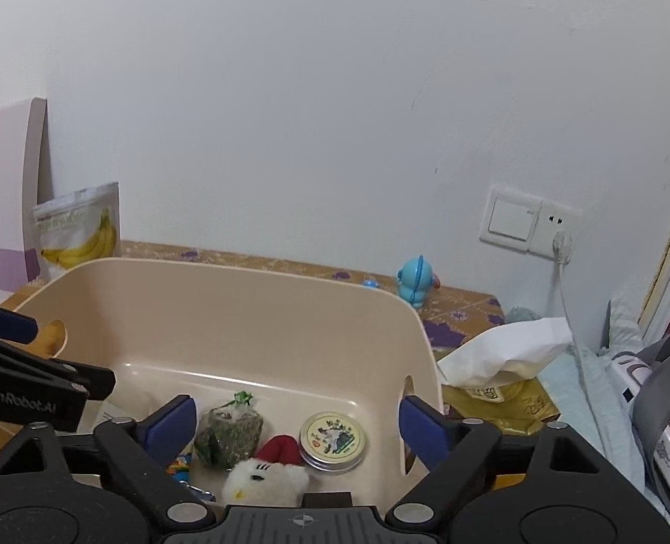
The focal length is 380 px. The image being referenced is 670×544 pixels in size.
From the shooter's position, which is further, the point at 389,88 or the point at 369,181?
the point at 369,181

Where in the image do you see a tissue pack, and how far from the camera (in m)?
(507, 357), 0.258 m

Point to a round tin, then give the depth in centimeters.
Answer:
(332, 442), 27.5 centimeters

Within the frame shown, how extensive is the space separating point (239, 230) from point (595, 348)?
70.1cm

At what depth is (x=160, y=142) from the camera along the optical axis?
1.819ft

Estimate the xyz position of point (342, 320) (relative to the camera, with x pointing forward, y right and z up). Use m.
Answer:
(0.316, 0.006, -0.040)

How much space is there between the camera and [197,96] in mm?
520

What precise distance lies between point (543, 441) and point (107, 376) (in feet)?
0.64

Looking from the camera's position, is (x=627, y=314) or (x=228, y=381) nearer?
(x=228, y=381)

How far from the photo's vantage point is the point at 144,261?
30.6 cm

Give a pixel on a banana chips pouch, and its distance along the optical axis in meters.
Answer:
(78, 229), 0.391 meters

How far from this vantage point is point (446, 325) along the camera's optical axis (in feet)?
1.62

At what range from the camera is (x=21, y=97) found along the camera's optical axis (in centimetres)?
51.7

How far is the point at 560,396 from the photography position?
0.37 m

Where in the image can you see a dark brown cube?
[327,500]

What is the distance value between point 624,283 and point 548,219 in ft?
0.72

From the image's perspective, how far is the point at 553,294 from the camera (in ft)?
1.94

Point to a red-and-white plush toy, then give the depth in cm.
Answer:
[268,476], 21.3 cm

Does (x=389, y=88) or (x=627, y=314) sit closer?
(x=389, y=88)

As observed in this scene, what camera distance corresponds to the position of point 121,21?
46.4 cm

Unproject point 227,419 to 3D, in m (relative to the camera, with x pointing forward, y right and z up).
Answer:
(0.273, -0.082, -0.113)

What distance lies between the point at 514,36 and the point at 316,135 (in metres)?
0.34

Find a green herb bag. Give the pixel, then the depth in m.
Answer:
(229, 434), 0.256 m
